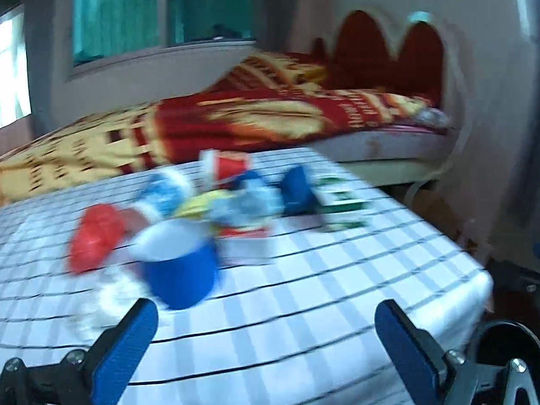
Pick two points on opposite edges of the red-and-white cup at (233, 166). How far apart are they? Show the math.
Real span ≈ 7.7 cm
Edge pixels: (202, 171), (251, 164)
Span in pixels = sqrt((251 - 202)^2 + (171 - 164)^2) = 49 px
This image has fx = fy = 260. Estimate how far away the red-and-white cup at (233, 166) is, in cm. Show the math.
Depth = focal length * real span / span in pixels = 260 * 7.7 / 49 = 40.9 cm
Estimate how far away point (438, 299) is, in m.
0.20
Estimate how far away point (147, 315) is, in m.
0.10
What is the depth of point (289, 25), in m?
1.65
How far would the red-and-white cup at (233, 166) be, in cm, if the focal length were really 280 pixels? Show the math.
Depth = focal length * real span / span in pixels = 280 * 7.7 / 49 = 44.0 cm
